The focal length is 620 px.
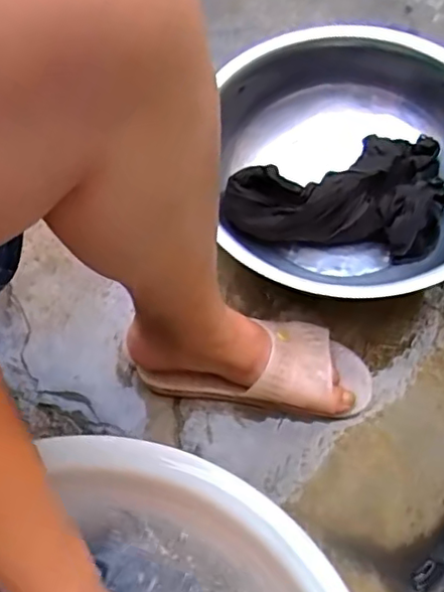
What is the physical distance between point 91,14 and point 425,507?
22.57 inches

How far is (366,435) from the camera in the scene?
0.640 m

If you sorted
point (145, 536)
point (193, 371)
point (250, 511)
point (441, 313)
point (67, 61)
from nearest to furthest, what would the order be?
1. point (67, 61)
2. point (250, 511)
3. point (145, 536)
4. point (193, 371)
5. point (441, 313)

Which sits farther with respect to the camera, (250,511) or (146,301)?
(146,301)

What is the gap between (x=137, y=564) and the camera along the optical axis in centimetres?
46.0

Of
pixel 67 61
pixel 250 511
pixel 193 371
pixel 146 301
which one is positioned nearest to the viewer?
pixel 67 61

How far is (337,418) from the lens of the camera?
63.6 centimetres

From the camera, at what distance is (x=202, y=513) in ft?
1.426

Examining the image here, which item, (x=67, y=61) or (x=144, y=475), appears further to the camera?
(x=144, y=475)

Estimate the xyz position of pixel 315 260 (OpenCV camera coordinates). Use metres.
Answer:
(0.112, -0.042, 0.740)

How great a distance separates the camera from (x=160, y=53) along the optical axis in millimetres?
241

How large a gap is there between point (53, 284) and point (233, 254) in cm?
23.5

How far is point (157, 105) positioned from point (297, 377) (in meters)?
0.404

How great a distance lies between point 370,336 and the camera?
0.686m

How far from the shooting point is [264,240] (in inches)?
28.80

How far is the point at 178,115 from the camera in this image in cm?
26.6

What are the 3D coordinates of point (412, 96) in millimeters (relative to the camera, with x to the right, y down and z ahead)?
(232, -243, 758)

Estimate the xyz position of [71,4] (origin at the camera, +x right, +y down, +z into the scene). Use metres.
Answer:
(-0.050, -0.098, 0.214)

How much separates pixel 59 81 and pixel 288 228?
1.621 ft

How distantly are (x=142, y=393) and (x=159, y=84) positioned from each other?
1.474ft

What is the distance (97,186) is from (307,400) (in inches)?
15.56

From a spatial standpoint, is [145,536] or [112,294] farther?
[112,294]

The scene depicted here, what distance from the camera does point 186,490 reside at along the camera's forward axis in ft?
1.396
